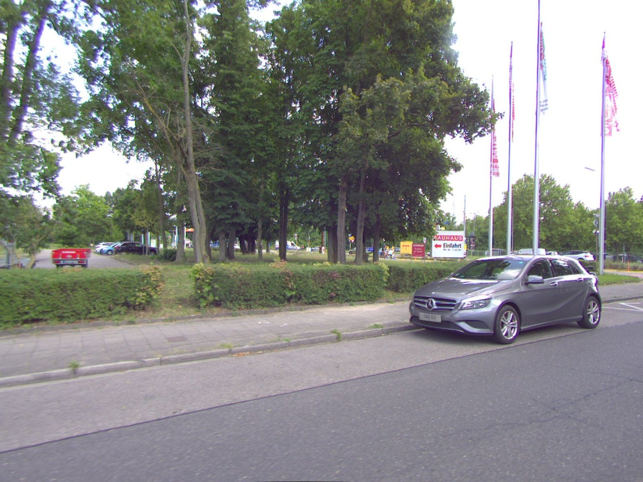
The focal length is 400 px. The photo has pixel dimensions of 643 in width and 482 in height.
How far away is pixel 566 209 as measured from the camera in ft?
239

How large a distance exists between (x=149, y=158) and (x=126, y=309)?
84.6ft

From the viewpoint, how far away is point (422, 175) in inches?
802

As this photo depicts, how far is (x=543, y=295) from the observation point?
729 centimetres

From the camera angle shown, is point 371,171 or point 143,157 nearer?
point 371,171

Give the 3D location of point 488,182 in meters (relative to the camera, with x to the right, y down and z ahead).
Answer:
(10.60, -3.59, 25.79)

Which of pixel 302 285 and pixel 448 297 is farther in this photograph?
pixel 302 285

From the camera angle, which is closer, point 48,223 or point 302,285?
point 302,285

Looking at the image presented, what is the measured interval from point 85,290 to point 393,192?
68.1 feet

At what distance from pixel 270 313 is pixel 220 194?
18.5 m

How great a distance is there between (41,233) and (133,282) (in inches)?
181

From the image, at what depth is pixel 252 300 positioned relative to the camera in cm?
866

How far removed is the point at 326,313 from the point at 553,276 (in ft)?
14.5

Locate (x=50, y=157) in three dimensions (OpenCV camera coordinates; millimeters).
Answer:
(-6776, -1999, 9602)

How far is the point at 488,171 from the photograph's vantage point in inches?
1016

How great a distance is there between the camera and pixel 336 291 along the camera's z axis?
9882mm

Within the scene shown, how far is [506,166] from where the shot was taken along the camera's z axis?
21574 mm

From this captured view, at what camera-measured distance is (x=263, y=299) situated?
8688 mm

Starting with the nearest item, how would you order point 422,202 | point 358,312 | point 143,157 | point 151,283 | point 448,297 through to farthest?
point 448,297 → point 151,283 → point 358,312 → point 422,202 → point 143,157

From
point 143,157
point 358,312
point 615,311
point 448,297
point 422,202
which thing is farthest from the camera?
point 143,157

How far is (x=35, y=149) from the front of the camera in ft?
31.2

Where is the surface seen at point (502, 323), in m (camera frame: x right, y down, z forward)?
(2.97, 1.31, 6.64)

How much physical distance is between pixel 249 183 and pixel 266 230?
45.6ft
